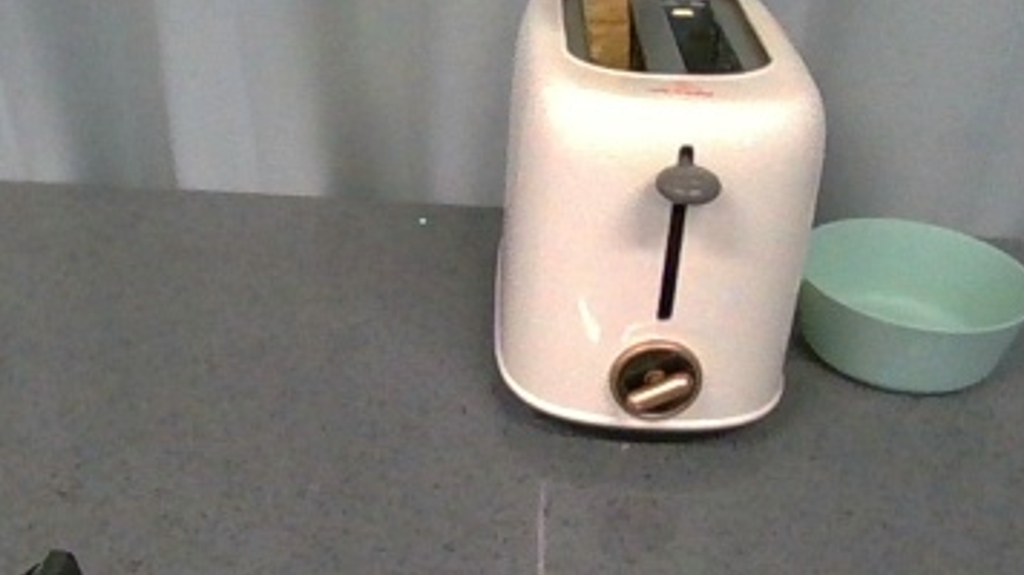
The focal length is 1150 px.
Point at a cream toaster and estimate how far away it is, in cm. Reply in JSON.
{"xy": [660, 179], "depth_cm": 44.0}
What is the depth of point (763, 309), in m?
0.490
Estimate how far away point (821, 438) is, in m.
0.540
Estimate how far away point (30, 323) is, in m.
0.620
